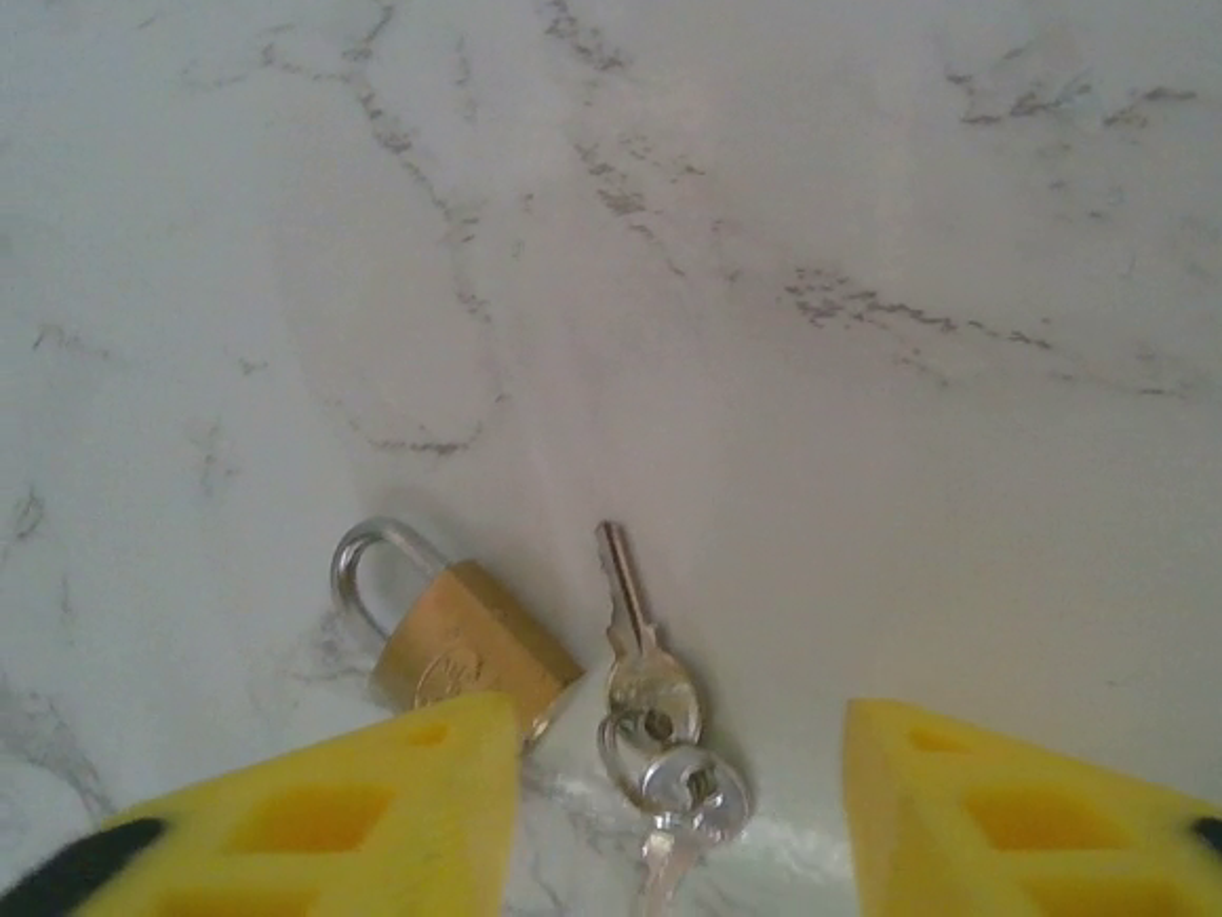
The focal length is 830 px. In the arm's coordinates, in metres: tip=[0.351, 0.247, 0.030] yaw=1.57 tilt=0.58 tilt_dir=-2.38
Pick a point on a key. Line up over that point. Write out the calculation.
Key: at (654, 694)
Spot straight below the gripper: (732, 690)
Error right in the image ~ -0.010 m
Error up in the image ~ -0.001 m
Image right, in the arm's axes = (cos(yaw), sin(yaw)) = (cos(1.57), sin(1.57)) = (0.001, 1.000)
Image up, in the arm's axes = (-sin(yaw), cos(yaw)) = (-1.000, 0.001)
Move = error right * image right + error up * image up = -0.010 * (0.001, 1.000) + (-0.001) * (-1.000, 0.001) = (0.001, -0.010) m
Goal = tip + move = (0.351, 0.247) + (0.001, -0.010) = (0.352, 0.237) m
Length of the move = sqrt(0.001**2 + (-0.010)**2) = 0.010 m
Already lined up (within 0.02 m)? 0.010 < 0.02, so yes
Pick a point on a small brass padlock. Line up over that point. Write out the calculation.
Small brass padlock: at (466, 637)
Spot straight below the gripper: (732, 690)
Error right in the image ~ -0.034 m
Error up in the image ~ 0.006 m
Image right, in the arm's axes = (cos(yaw), sin(yaw)) = (cos(1.57), sin(1.57)) = (0.001, 1.000)
Image up, in the arm's axes = (-sin(yaw), cos(yaw)) = (-1.000, 0.001)
Move = error right * image right + error up * image up = -0.034 * (0.001, 1.000) + 0.006 * (-1.000, 0.001) = (-0.006, -0.034) m
Goal = tip + move = (0.351, 0.247) + (-0.006, -0.034) = (0.345, 0.213) m
Length of the move = sqrt((-0.006)**2 + (-0.034)**2) = 0.035 m
Already lined up (within 0.02 m)? 0.035 >= 0.02, so no
